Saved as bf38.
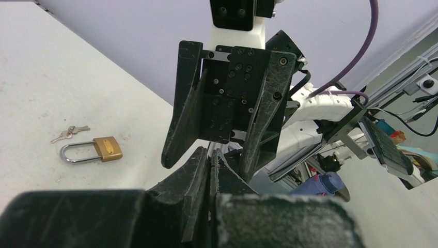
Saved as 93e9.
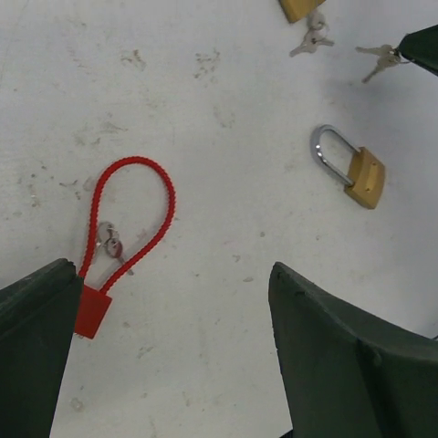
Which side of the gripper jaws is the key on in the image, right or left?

left

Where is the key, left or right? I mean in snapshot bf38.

left

